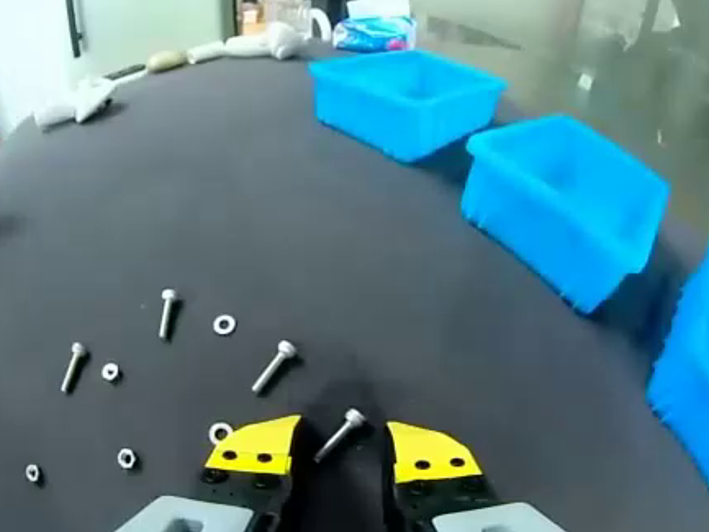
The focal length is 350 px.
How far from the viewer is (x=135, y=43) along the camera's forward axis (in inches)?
42.28

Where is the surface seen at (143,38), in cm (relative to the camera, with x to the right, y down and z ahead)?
(-93.6, -100.8, 107.9)

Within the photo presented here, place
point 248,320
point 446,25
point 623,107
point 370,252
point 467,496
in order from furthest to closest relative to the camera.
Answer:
1. point 446,25
2. point 623,107
3. point 370,252
4. point 248,320
5. point 467,496

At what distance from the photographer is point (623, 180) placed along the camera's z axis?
0.223 m

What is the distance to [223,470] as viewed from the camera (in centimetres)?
7.6

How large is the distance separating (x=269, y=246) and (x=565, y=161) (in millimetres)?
265

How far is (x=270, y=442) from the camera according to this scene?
90 mm

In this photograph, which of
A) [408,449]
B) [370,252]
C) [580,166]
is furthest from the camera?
[580,166]

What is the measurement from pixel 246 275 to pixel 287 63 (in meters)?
0.391

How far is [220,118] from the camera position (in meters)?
0.290

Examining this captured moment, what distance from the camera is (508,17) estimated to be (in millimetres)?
364

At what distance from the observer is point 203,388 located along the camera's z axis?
0.127 metres

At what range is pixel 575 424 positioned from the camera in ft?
0.408

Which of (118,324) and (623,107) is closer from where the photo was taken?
(118,324)

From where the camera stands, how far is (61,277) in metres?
0.154

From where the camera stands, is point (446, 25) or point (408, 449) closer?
point (408, 449)

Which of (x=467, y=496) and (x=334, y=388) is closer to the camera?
(x=467, y=496)

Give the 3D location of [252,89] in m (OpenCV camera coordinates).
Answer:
(-0.115, -0.201, 0.346)

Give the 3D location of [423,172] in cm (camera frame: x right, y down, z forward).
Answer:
(5.1, -6.8, 24.5)

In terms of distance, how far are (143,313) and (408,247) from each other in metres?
0.145

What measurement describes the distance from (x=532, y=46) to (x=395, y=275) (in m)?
0.422

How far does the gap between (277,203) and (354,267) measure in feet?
0.225

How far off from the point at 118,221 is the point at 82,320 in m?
0.077
